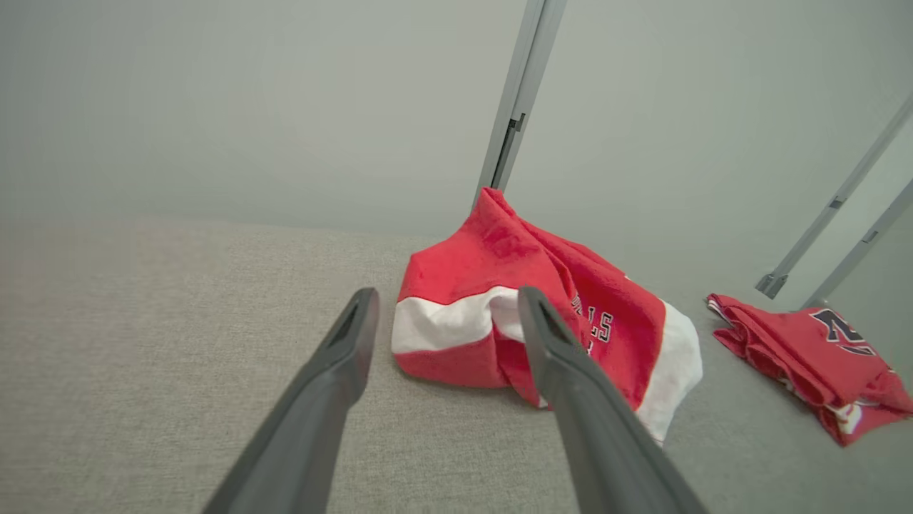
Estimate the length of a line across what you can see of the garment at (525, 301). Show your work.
Real size ≈ 21.9 cm
Endpoints: (406, 270), (698, 348)
Size in pixels = √((698 - 406)² + (348 - 270)²) = 302 px
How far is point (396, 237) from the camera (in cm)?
44.7
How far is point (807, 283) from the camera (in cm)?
109.2
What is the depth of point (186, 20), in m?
0.483
